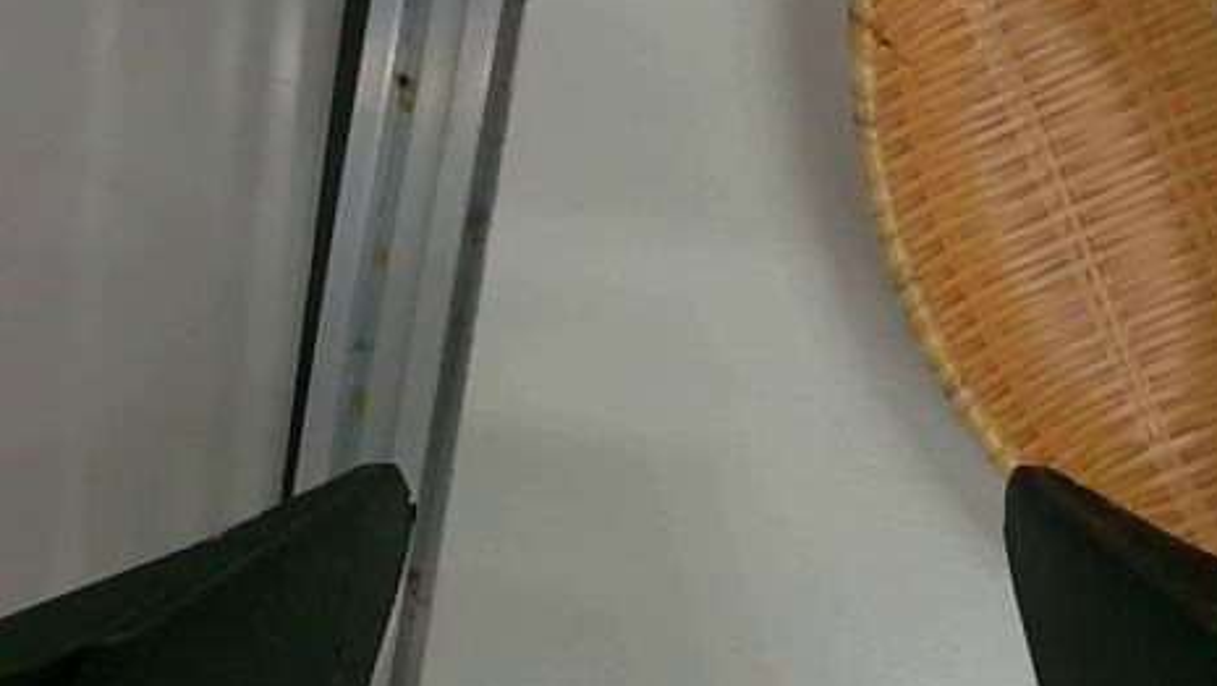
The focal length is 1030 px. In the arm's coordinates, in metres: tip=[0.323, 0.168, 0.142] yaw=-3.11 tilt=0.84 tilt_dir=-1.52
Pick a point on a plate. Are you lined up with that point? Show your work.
Plate: at (1103, 187)
Where the gripper would land if lowered vertically: (747, 416)
Error right in the picture ~ 0.094 m
Error up in the picture ~ 0.060 m
Picture right, in the arm's axes = (cos(yaw), sin(yaw)) = (cos(-3.11), sin(-3.11)) = (-1.000, -0.032)
Picture up, in the arm's axes = (-sin(yaw), cos(yaw)) = (0.032, -1.000)
Move = error right * picture right + error up * picture up = 0.094 * (-1.000, -0.032) + 0.060 * (0.032, -1.000) = (-0.092, -0.063) m
Goal = tip + move = (0.323, 0.168) + (-0.092, -0.063) = (0.231, 0.105) m
Distance to move = sqrt((-0.092)**2 + (-0.063)**2) = 0.112 m
Lined up (within 0.02 m)? 0.112 >= 0.02, so no
